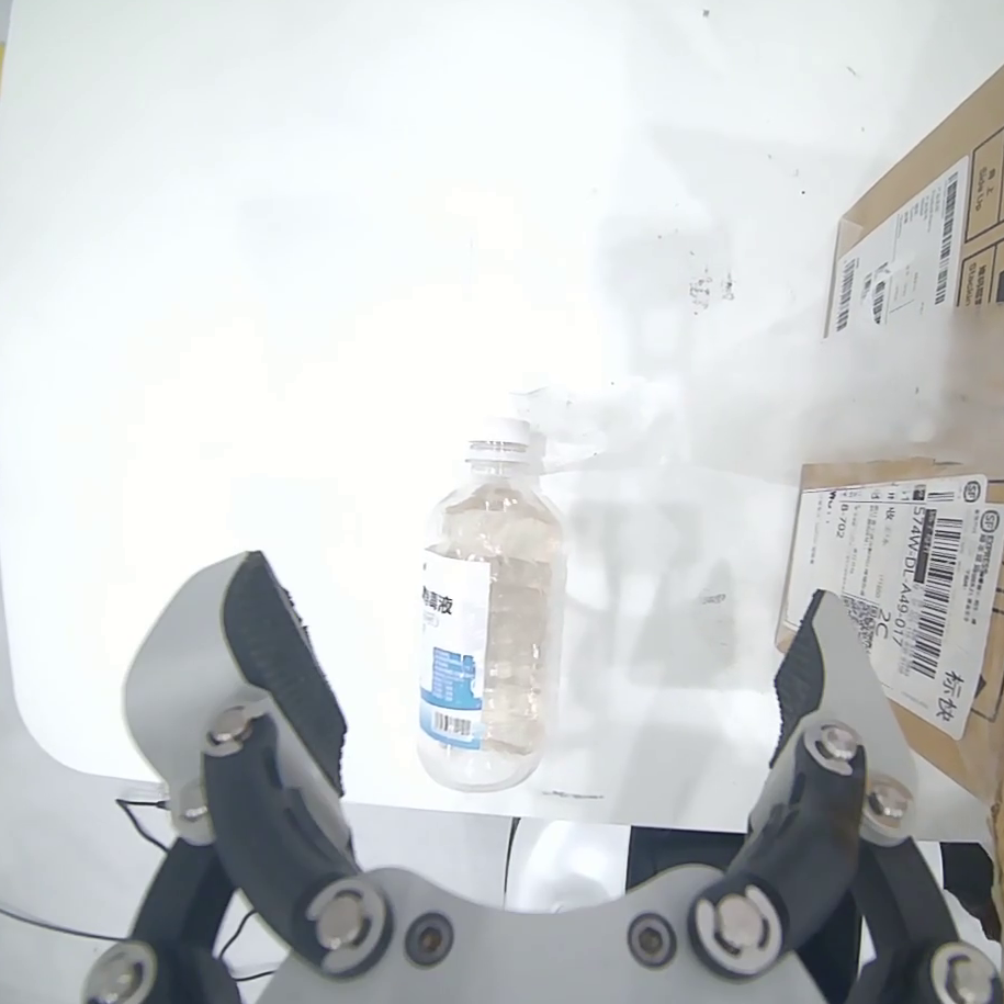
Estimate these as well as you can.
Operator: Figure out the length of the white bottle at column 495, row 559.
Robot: 0.181 m.
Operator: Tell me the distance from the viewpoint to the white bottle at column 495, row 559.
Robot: 0.236 m.
